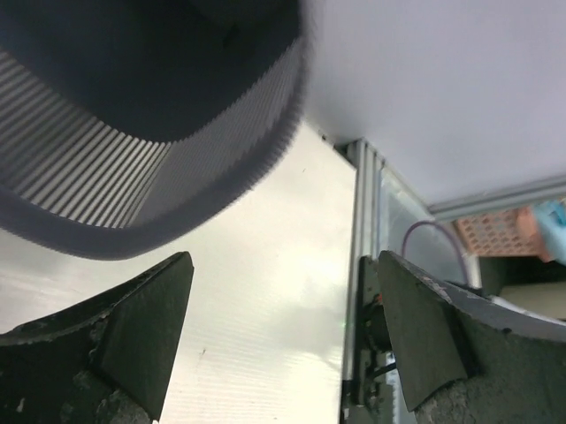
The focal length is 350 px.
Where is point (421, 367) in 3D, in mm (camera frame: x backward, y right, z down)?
(-100, 39, 46)

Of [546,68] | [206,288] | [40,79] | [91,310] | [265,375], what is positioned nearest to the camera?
[91,310]

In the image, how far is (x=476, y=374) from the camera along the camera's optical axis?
0.233 feet

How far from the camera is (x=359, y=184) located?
1.839 ft

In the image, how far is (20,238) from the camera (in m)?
0.216

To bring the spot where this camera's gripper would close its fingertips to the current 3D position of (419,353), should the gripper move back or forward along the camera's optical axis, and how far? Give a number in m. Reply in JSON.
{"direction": "back", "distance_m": 0.048}

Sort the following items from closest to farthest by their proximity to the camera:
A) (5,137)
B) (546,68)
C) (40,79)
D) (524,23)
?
(5,137) → (40,79) → (524,23) → (546,68)

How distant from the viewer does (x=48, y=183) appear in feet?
0.762

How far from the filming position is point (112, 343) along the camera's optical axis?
0.265 ft

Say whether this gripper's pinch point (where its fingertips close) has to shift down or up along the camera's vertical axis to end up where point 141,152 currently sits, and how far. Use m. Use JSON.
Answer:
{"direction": "up", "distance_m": 0.069}

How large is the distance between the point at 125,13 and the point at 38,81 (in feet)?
0.363

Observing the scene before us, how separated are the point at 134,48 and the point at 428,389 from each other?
336 millimetres

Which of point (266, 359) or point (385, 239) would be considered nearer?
point (266, 359)

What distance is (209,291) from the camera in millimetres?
310

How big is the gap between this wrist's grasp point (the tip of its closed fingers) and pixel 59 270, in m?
0.171

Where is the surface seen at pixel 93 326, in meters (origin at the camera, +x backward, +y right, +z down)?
(-0.073, -0.042, 0.025)

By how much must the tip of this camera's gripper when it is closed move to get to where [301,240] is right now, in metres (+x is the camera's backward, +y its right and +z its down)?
(-0.272, 0.018, 0.017)

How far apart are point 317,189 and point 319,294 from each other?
14.0cm

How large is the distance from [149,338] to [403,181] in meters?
0.651

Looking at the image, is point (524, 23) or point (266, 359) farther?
point (524, 23)

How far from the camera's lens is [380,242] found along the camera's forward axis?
1.853 ft

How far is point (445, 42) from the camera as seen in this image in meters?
0.421

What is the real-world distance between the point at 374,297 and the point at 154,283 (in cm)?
43.4

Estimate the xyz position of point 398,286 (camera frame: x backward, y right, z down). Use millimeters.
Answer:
(-120, 38, 26)

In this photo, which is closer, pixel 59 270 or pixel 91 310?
pixel 91 310

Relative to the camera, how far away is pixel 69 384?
0.065 m

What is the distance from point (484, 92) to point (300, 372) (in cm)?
44.1
